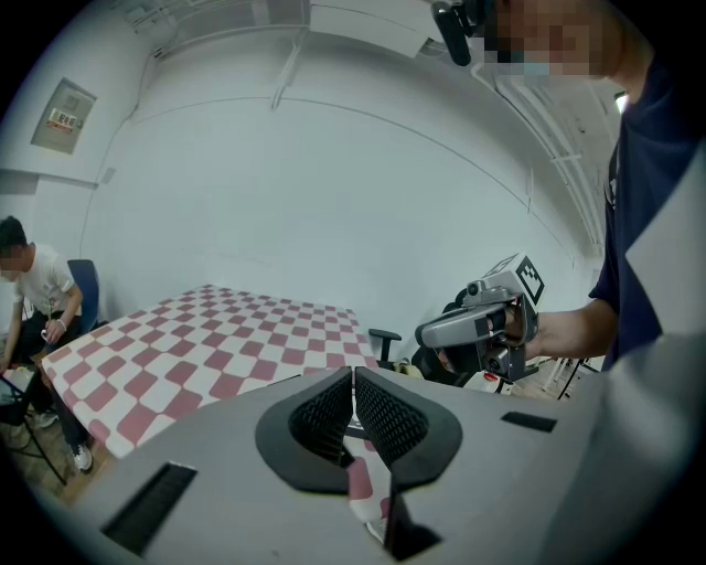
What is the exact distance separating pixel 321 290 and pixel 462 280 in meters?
1.09

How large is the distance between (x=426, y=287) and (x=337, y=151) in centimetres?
109.7

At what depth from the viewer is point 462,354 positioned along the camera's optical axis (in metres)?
0.19

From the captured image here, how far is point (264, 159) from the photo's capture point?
826mm

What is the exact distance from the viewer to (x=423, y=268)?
3.647ft

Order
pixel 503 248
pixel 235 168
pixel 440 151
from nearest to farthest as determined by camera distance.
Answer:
pixel 235 168, pixel 440 151, pixel 503 248

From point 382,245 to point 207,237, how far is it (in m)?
1.14

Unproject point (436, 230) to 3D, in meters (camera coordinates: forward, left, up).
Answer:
(1.073, -0.597, 0.376)

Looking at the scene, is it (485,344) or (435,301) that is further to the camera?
(435,301)

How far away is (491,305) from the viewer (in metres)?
0.17

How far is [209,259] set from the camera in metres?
0.89

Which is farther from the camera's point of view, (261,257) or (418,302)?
(418,302)

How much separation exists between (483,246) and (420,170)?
808 millimetres

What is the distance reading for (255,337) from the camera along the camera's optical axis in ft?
1.77

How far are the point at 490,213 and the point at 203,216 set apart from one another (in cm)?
217.5

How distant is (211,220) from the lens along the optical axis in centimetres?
84.3

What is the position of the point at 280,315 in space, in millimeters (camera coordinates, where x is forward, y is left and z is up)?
(778, 351, -158)

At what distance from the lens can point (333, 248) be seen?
3.290 feet

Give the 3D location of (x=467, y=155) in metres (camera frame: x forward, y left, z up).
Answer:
(0.991, -0.938, 1.045)

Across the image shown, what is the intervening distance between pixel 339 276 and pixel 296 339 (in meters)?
0.53

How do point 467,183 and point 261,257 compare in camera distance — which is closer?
point 261,257

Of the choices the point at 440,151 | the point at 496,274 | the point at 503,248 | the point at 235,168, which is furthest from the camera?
the point at 503,248

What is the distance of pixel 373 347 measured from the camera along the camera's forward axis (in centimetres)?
111.8
